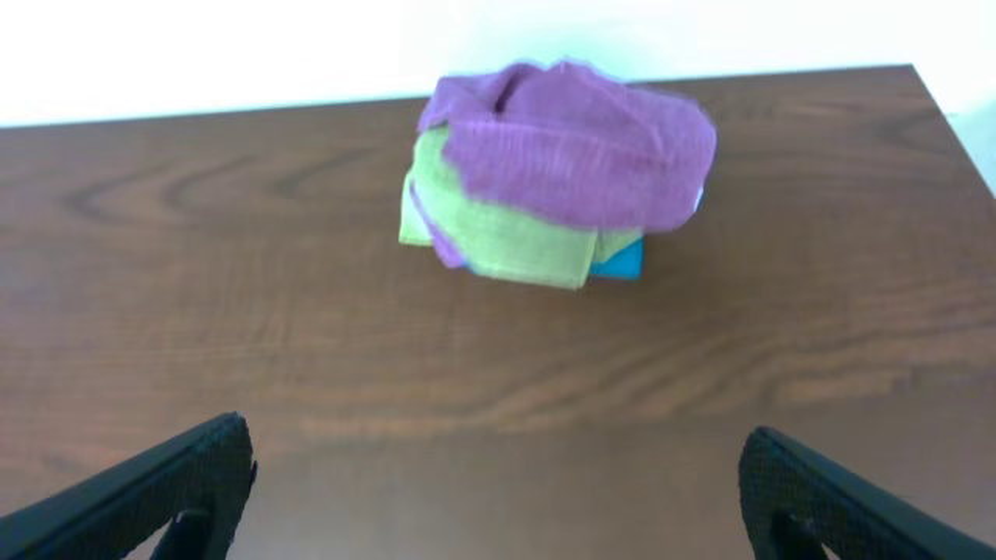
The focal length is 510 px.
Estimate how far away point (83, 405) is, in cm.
40.1
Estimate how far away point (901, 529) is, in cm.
6.0
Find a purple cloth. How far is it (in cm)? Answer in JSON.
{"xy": [576, 148], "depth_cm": 32.5}
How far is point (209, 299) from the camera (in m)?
0.437
